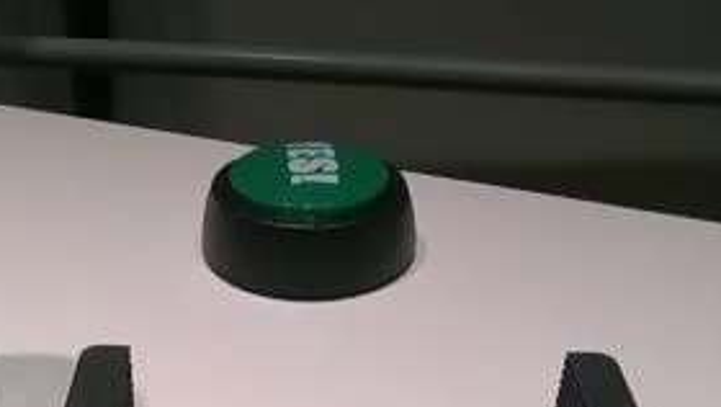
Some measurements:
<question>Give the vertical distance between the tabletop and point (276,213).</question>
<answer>Its height is 3 cm.</answer>
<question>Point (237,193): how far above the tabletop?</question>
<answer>It's 3 cm up.</answer>
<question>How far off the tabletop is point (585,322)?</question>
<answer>Its height is 0 cm.</answer>
